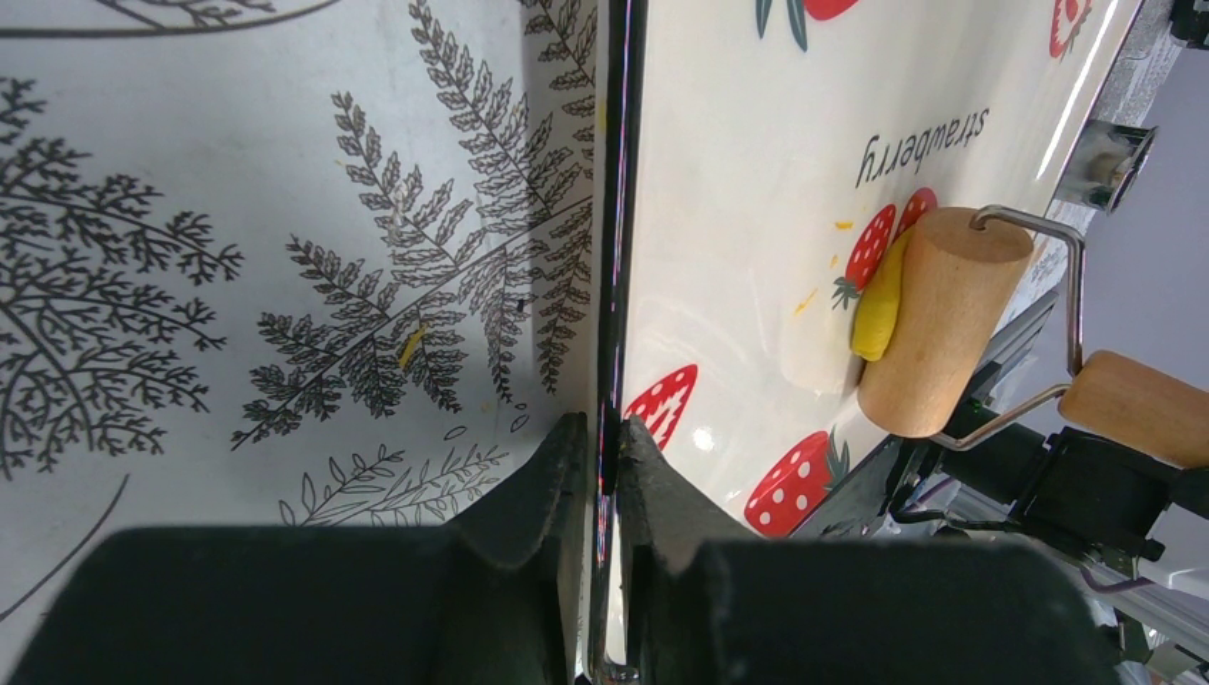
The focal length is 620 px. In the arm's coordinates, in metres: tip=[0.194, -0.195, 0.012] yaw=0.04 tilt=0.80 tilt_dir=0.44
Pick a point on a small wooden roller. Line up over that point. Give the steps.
Small wooden roller: pixel (1127, 400)
Going straight down, the gripper lands at: (587, 418)
Gap right in the image: about 0.183 m
Gap up in the image: about -0.040 m (measured in the arm's xy plane; from this camera angle, the point appears above the landing spot)
Image right, in the arm's axes = (cos(yaw), sin(yaw)) = (cos(0.04), sin(0.04)) = (0.999, 0.040)
Image up, in the arm's axes = (-sin(yaw), cos(yaw)) = (-0.040, 0.999)
Move = gap right * image right + gap up * image up = 0.183 * (0.999, 0.040) + (-0.040) * (-0.040, 0.999) = (0.184, -0.033) m
Target = tip + move = (0.194, -0.195) + (0.184, -0.033) = (0.378, -0.228) m
Length of the move = sqrt(0.184^2 + (-0.033)^2) = 0.187 m
Lined up before the move (within 0.02 m)? 0.187 >= 0.02, so no
